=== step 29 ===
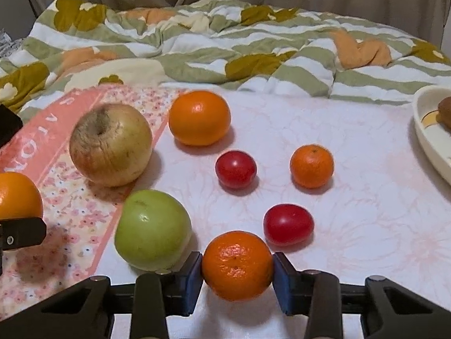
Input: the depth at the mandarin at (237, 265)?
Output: 4.8 inches
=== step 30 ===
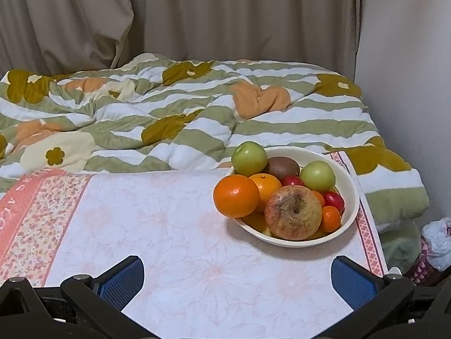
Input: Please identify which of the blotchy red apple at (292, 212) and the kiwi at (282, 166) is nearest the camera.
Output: The blotchy red apple
